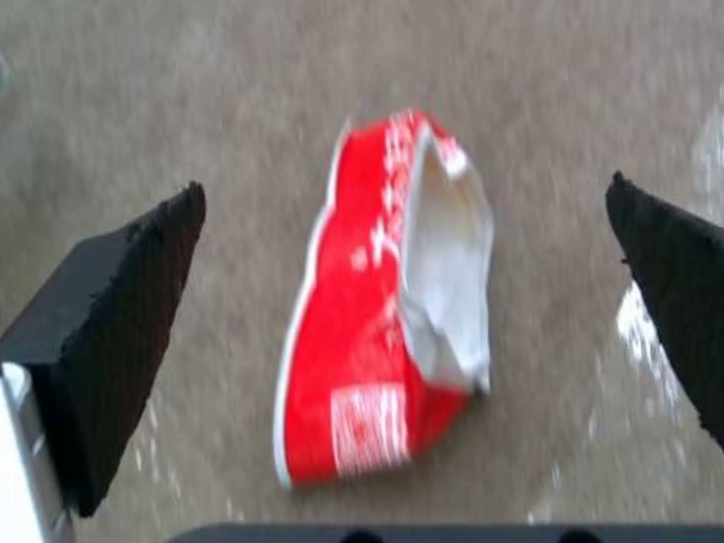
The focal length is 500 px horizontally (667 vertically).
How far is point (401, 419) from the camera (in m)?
0.207
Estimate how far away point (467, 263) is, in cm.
23.9
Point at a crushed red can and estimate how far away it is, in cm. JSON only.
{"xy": [386, 348], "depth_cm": 22.4}
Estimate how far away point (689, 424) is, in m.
0.210
